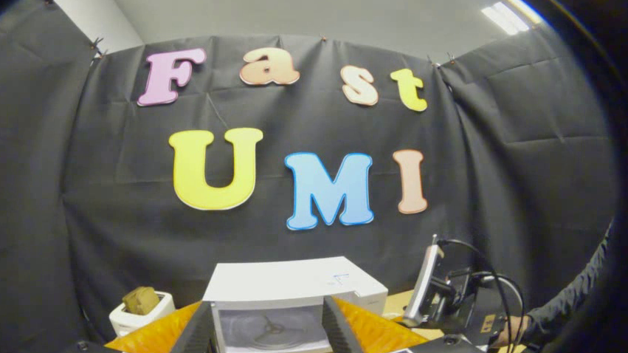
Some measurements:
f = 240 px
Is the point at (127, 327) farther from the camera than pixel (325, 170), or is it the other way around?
Pixel (325, 170), by depth.
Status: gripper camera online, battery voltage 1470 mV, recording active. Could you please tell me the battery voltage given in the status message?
The battery voltage is 1470 mV.
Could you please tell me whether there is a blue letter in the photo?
Yes, there is a blue letter M.
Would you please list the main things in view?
Colourful letters, black curtain, white microwave, small white container, cables, gripper fingers, part of an arm
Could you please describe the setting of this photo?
It looks like an indoor workspace enclosed by dark hanging fabric.
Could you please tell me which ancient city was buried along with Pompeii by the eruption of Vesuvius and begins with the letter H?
Herculaneum
